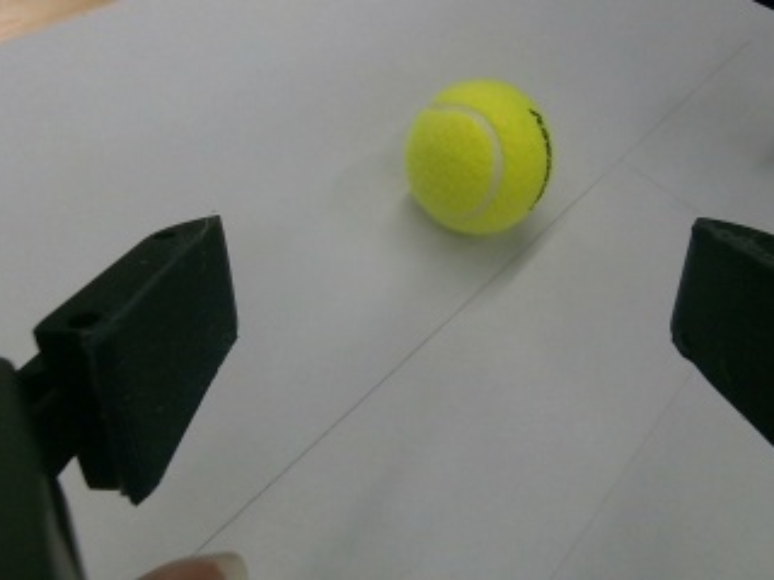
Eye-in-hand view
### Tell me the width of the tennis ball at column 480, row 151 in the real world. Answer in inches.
My estimate is 2.4 inches.

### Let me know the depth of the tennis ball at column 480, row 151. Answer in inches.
It's 8.1 inches away.

